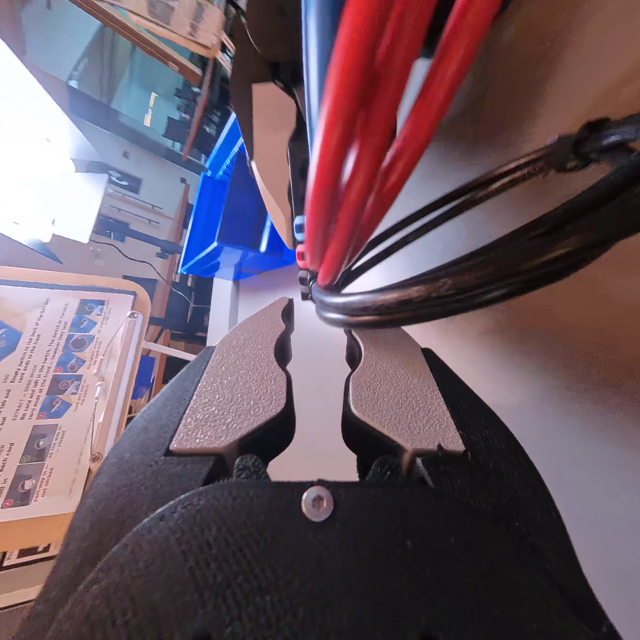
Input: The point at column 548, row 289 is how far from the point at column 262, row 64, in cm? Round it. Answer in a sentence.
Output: A straight line from the point at column 262, row 64 to the point at column 548, row 289 would be 20 centimetres long.
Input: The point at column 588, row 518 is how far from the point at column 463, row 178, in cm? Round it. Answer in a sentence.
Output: A straight line from the point at column 463, row 178 to the point at column 588, row 518 would be 20 centimetres long.
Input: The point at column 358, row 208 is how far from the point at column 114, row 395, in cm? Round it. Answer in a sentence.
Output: A straight line from the point at column 114, row 395 to the point at column 358, row 208 would be 41 centimetres long.
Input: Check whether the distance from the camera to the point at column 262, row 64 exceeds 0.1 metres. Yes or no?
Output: yes
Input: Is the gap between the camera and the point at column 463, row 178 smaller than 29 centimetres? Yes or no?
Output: yes
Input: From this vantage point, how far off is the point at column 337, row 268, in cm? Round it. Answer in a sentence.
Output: Looking through the camera, the point at column 337, row 268 is about 9 centimetres away.
